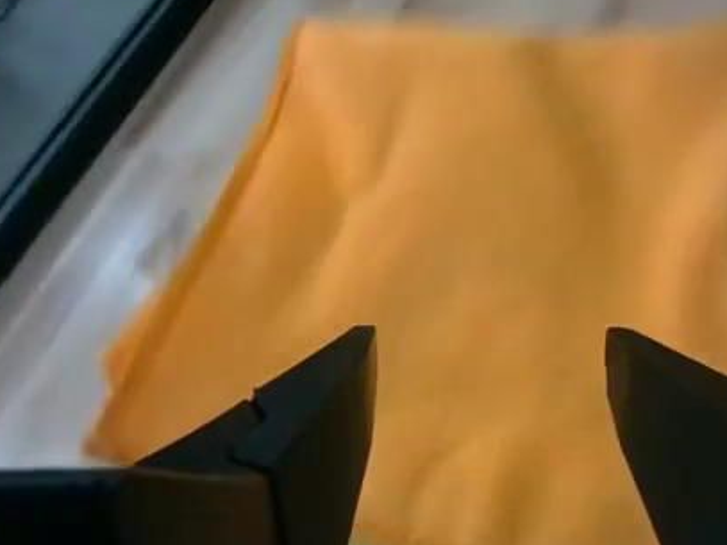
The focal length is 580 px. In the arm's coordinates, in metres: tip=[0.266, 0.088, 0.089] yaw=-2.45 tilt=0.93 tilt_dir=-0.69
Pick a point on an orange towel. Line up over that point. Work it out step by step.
Orange towel: at (502, 193)
Spot straight below the gripper: (538, 448)
Gap right in the image ≈ -0.004 m
Gap up in the image ≈ 0.092 m
Image right, in the arm's axes = (cos(yaw), sin(yaw)) = (cos(-2.45), sin(-2.45)) = (-0.770, -0.638)
Image up, in the arm's axes = (-sin(yaw), cos(yaw)) = (0.638, -0.770)
Move = gap right × image right + gap up × image up = -0.004 × (-0.770, -0.638) + 0.092 × (0.638, -0.770) = (0.062, -0.068) m
New position = tip + move = (0.266, 0.088) + (0.062, -0.068) = (0.328, 0.020) m
Distance to move = √(0.062² + (-0.068)²) = 0.092 m
Lined up before the move (within 0.02 m)? 0.092 ≥ 0.02, so no
